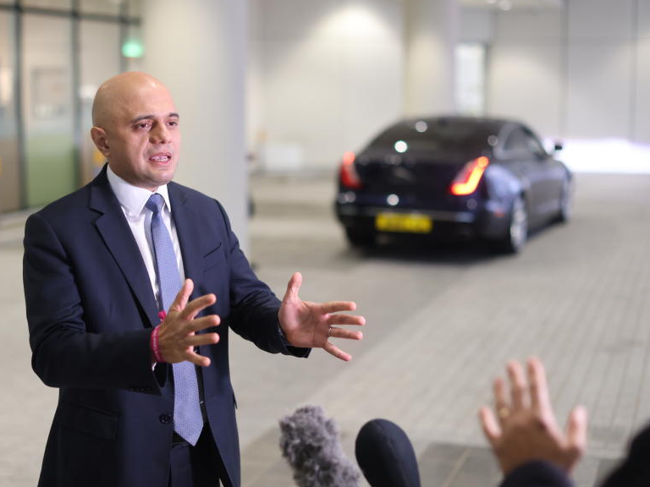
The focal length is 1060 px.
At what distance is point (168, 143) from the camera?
9.06 feet

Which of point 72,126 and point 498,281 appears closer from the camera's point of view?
point 498,281

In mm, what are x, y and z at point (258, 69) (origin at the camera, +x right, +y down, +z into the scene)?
(-1549, -4055, 24627)

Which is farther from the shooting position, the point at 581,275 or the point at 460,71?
the point at 460,71

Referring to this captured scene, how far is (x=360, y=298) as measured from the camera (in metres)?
9.49

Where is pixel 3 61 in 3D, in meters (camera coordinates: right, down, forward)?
(-4.62, -2.62, 15.11)

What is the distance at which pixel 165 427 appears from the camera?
273 centimetres

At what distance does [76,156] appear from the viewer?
17205 millimetres

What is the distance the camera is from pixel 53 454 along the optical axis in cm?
280

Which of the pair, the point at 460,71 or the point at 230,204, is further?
the point at 460,71

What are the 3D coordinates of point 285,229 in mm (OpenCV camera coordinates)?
(-529, -188, 14210)

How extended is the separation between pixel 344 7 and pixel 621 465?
79.9ft

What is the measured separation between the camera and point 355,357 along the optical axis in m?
7.38

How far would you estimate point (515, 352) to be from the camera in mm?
7563

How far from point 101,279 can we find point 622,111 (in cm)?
2997

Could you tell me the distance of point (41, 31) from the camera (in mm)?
16051

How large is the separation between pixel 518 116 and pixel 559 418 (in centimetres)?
2729

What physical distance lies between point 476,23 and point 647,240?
19.9 meters

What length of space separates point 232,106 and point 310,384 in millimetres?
3596

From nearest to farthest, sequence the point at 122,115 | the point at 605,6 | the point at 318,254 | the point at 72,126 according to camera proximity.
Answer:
1. the point at 122,115
2. the point at 318,254
3. the point at 72,126
4. the point at 605,6

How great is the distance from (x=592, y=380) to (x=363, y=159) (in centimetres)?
507

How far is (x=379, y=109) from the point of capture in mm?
26383

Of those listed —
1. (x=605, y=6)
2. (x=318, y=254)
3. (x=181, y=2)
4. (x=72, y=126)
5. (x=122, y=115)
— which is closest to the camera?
(x=122, y=115)
